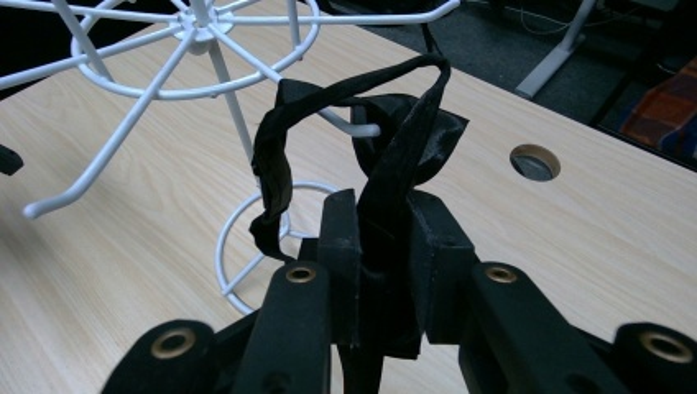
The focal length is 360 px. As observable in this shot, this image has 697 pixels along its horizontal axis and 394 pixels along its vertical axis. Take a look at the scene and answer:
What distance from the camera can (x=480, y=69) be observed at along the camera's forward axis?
1.382 m

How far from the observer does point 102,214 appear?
1.117ft

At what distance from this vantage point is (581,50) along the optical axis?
4.611ft

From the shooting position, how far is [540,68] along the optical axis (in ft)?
4.322

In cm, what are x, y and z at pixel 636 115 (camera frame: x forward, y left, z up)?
(84.9, -69.3, 19.4)

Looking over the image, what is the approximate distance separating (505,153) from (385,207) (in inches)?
12.58

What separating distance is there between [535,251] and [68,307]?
39.3 cm

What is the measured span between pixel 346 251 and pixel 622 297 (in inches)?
12.20

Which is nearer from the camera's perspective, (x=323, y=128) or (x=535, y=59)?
(x=323, y=128)

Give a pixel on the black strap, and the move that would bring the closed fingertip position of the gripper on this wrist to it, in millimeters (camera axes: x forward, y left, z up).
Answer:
[362,148], offset (4, 4, 22)

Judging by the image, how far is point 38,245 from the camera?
1.063 ft

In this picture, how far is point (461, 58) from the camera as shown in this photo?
1.431 metres

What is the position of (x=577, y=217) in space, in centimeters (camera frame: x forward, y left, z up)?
(32.4, -21.0, -1.9)

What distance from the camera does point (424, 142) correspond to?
9.0 cm

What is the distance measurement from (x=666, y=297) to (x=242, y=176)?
381 millimetres

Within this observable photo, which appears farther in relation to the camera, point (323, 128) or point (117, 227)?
point (323, 128)

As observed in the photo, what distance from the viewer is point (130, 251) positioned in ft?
1.040
